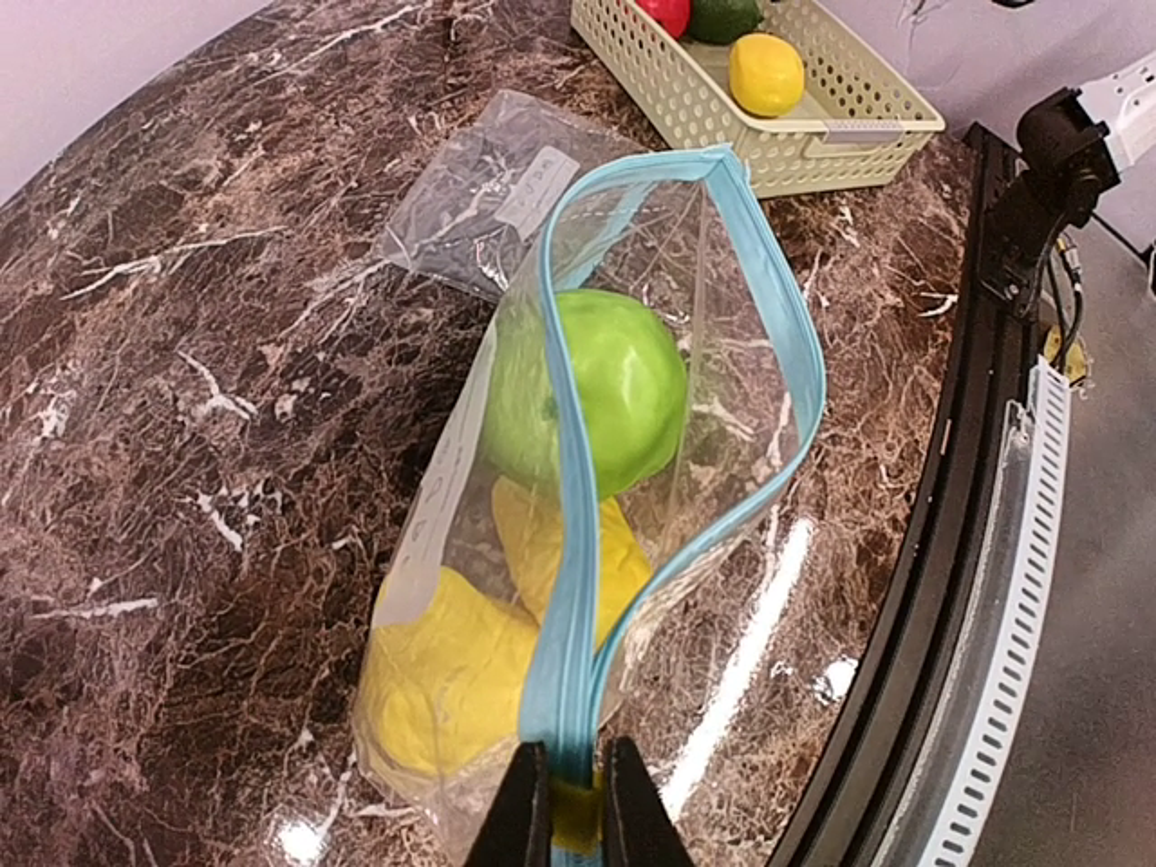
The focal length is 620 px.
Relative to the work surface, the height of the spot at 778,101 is 3 centimetres.
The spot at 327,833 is 0 centimetres above the work surface.
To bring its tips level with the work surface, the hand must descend 18 centimetres.
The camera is 29 centimetres above the work surface.
